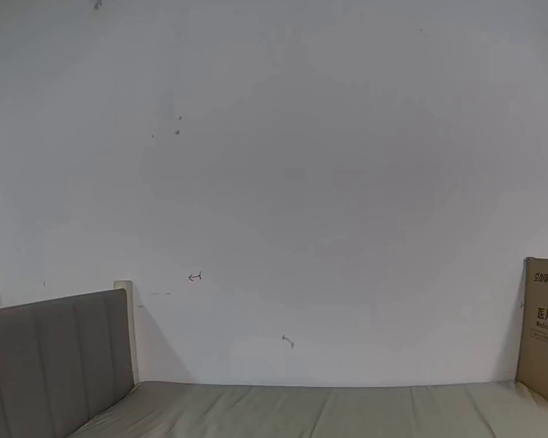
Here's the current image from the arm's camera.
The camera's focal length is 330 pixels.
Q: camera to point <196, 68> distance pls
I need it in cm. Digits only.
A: 127.7
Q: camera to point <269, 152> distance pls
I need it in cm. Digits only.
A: 119.5
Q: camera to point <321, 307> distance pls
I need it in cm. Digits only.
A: 109.9
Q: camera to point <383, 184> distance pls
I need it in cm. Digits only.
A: 114.0
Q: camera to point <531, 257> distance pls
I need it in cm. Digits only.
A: 102.8
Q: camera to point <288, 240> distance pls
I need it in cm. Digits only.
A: 114.3
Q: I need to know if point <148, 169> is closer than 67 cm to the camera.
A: No.
